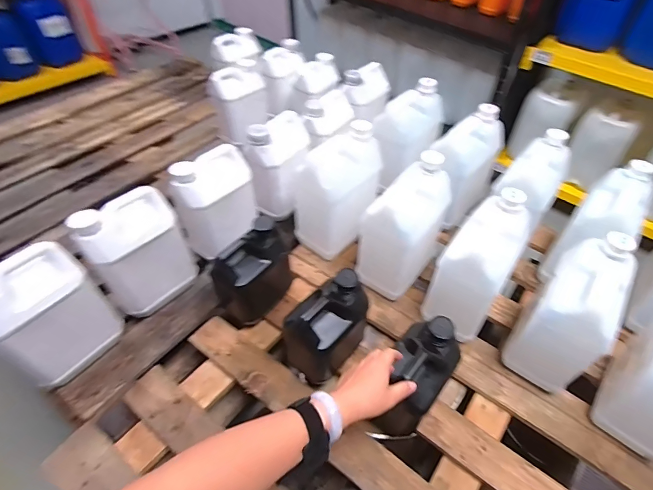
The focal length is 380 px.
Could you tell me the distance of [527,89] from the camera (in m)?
1.939

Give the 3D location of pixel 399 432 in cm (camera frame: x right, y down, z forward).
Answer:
(12.9, 32.4, 64.7)

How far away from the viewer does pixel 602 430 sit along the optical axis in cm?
68.0

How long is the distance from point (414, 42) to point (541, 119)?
957mm

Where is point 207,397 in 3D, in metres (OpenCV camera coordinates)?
(-0.229, 0.299, 0.771)

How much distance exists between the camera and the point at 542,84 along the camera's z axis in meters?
1.928

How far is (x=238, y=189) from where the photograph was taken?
0.870 meters

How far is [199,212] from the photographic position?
82.0 centimetres

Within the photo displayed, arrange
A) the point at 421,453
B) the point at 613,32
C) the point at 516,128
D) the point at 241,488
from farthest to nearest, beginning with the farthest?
the point at 516,128
the point at 613,32
the point at 421,453
the point at 241,488

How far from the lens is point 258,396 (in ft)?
2.465

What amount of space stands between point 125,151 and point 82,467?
0.957 meters

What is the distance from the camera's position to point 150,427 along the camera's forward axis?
2.431 ft

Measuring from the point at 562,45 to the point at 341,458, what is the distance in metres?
1.922

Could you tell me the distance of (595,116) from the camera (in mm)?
1656

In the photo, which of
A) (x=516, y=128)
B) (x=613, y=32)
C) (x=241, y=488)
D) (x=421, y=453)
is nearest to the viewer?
(x=241, y=488)

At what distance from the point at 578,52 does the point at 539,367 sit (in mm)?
1667

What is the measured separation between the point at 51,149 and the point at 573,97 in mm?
2226

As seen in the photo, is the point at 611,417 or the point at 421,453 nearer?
the point at 611,417

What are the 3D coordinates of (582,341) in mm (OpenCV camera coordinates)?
(426, 160, 591)

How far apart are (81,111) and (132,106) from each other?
17.6cm

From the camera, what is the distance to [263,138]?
0.896 metres

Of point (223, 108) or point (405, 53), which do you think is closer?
point (223, 108)

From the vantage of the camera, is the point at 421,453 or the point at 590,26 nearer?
the point at 421,453
